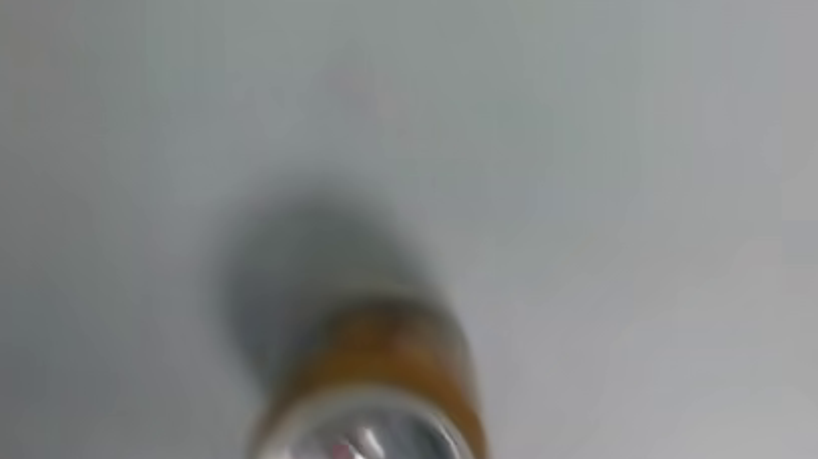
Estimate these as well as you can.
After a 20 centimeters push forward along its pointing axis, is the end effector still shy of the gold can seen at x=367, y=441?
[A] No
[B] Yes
A
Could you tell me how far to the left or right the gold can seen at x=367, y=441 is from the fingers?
1.0 centimeters left
